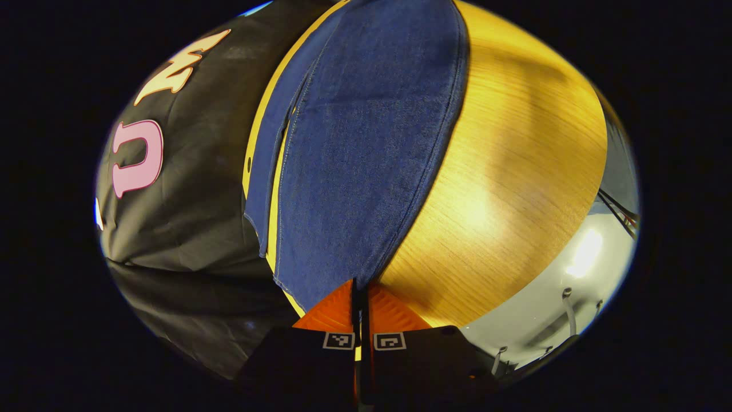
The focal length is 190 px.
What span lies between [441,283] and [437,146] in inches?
3.71

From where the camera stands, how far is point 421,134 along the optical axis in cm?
9.8

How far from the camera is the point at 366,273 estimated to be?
0.460 ft

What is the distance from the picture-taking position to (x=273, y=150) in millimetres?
281

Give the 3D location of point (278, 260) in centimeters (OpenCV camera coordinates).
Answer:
(-15.5, 10.3, 28.7)

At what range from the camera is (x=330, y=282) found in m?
0.18

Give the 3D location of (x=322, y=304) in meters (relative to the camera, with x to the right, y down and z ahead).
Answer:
(-0.028, 0.069, 0.100)

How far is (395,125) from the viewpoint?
0.360 ft

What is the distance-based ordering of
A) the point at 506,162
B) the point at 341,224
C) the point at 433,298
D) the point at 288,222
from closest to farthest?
the point at 506,162
the point at 433,298
the point at 341,224
the point at 288,222

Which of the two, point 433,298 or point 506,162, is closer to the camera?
point 506,162

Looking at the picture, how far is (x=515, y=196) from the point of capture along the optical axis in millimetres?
68

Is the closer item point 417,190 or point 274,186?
point 417,190

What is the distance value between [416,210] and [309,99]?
0.20 meters

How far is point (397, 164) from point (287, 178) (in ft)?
0.57

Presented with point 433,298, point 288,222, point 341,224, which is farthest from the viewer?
point 288,222

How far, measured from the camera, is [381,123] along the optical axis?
0.385 feet

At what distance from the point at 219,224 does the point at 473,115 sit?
2.845 feet

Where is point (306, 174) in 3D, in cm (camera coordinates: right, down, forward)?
(-6.5, -4.4, 19.3)

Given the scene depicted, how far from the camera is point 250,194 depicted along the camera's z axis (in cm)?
43.1

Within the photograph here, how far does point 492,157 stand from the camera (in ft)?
0.24

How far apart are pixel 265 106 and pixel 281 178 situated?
1.216ft

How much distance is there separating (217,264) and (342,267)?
32.66 inches

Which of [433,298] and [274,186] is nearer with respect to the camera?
[433,298]
